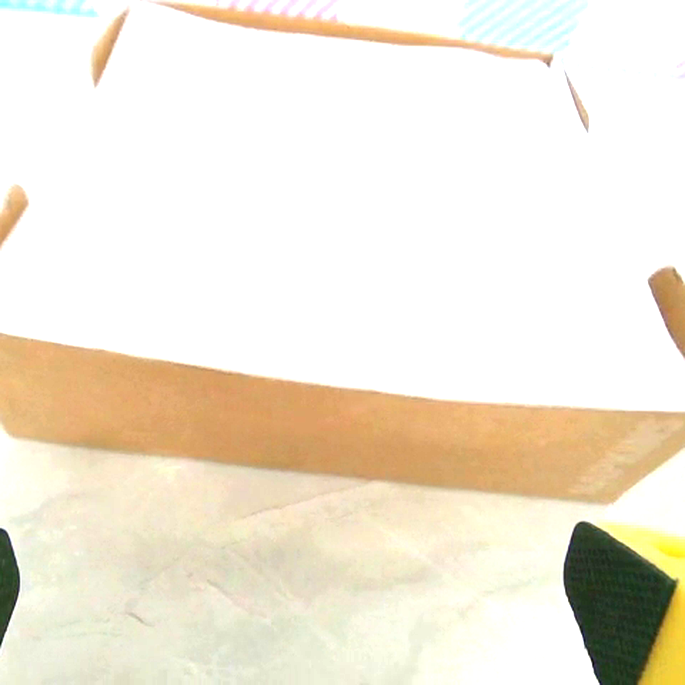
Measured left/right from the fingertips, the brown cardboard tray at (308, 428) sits 0.006 meters to the right.
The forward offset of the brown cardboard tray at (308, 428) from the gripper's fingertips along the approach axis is 0.066 meters.
